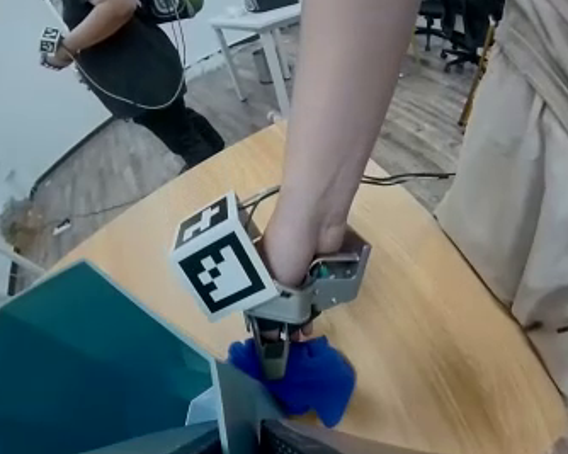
Tell me the distance between the camera and the cloth at x=298, y=378. Roughly is fine. Tell me briefly.
Looks like 10 in.

What depth does the camera see the bin at x=72, y=369 at? Roughly is fine. Tell me briefly.
5 in from the camera.

Give the depth of the spot at pixel x=155, y=332 relative to the camera. Roughly is fine. Tell me briefly.
Close to 7 in.

Compared with the spot at pixel x=368, y=420, is the spot at pixel x=96, y=177 closer to the camera? Answer yes or no.
No.

Estimate the real-world distance between the spot at pixel x=274, y=330 and the bin at x=72, y=369. Roughly is fine. Tell me briefly.
approx 7 in

